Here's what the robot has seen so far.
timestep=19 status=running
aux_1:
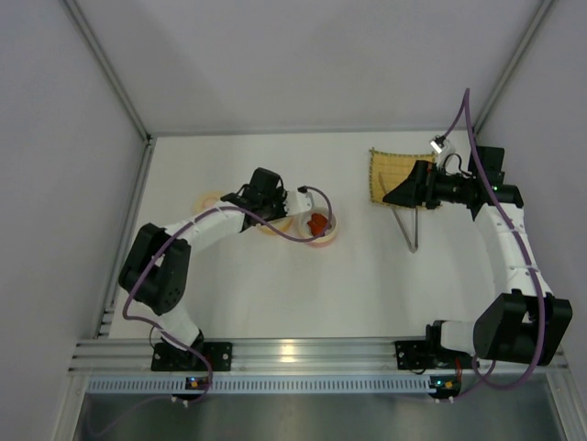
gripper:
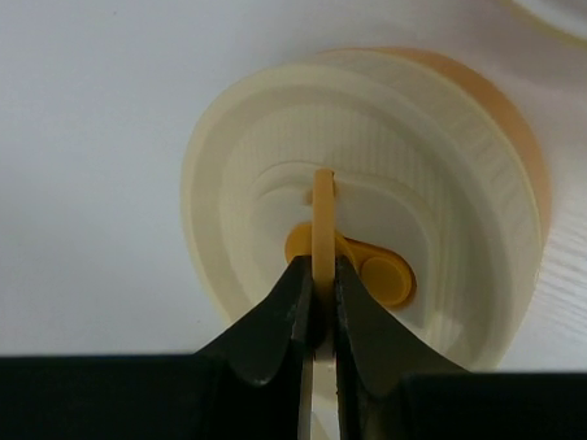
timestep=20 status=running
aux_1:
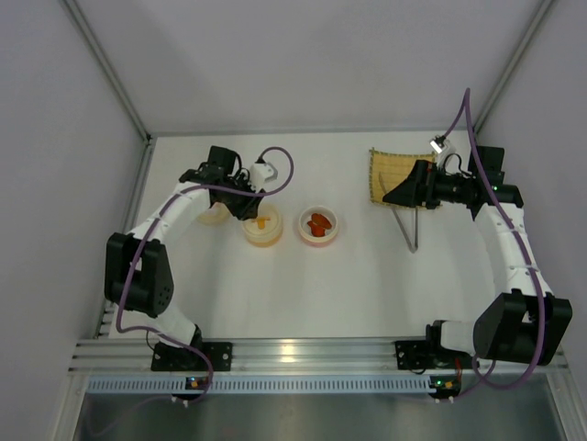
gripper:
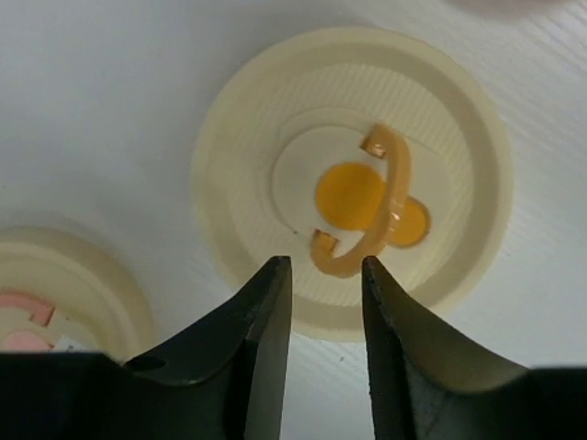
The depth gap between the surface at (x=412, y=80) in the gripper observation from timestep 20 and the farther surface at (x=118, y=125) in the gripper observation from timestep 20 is 7.3 centimeters.
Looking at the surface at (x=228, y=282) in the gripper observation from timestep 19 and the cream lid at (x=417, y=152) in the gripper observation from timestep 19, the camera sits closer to the cream lid at (x=417, y=152) in the gripper observation from timestep 19.
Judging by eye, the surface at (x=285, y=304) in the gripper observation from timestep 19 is 10.5 centimeters from the camera.
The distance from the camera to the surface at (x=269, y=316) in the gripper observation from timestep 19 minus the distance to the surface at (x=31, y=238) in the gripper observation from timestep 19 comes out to -25.4 centimeters.
